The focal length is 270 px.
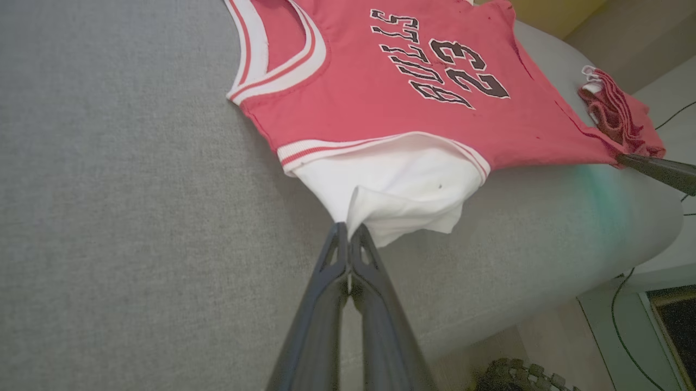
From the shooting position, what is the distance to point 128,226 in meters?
0.145

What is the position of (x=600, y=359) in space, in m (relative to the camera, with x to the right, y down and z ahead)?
(0.735, 0.443, 0.730)

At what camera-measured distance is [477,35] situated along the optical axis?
35.1cm

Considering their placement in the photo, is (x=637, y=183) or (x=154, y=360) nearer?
(x=154, y=360)

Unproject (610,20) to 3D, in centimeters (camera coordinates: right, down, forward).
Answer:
(68.9, -49.2, 64.7)

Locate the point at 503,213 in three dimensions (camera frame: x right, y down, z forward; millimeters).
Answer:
(154, 6, 260)

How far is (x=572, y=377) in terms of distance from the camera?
0.671 m

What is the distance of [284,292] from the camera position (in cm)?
16.8

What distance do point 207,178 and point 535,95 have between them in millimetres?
386

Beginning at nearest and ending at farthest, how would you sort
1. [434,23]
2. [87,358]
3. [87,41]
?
[87,358]
[87,41]
[434,23]

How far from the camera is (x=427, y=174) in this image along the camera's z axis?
0.157m

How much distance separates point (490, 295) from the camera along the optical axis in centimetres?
23.9

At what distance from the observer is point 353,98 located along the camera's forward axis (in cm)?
21.8

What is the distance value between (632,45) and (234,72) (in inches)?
37.70

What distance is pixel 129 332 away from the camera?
5.26 inches

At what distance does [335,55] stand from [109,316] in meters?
0.249

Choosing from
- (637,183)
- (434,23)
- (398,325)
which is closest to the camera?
(398,325)

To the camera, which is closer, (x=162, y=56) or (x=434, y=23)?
(x=162, y=56)

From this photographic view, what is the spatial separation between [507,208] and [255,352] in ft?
0.836

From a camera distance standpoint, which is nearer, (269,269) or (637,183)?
(269,269)

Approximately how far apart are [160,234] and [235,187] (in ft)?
0.163

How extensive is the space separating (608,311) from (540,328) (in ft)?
0.692

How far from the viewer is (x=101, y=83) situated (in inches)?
6.48
